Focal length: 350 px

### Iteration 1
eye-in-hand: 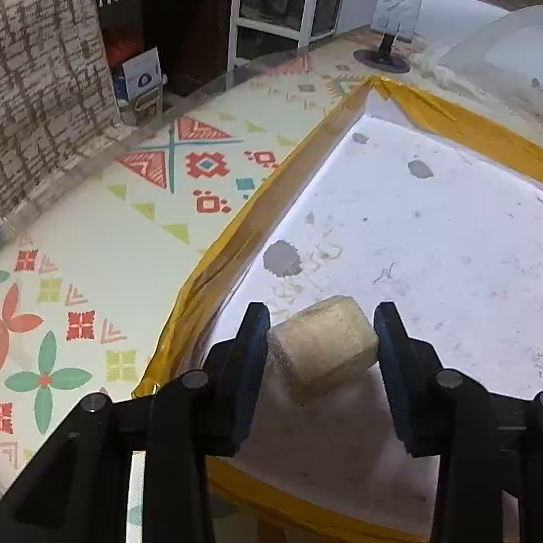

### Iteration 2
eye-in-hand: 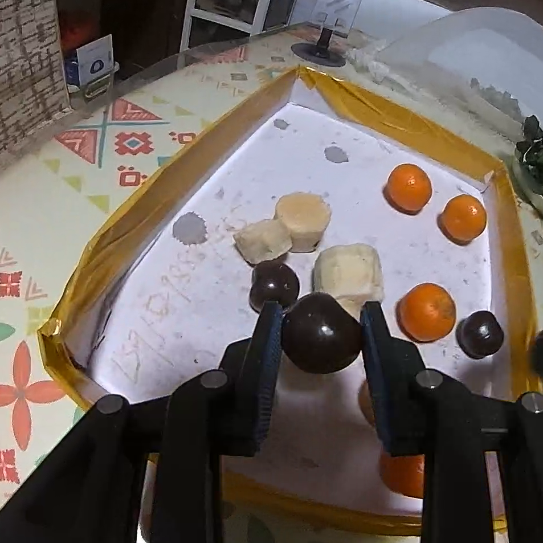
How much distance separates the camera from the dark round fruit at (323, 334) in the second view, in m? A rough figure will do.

About 0.12 m from the camera.

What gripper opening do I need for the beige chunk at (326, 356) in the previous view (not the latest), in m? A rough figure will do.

roughly 0.04 m

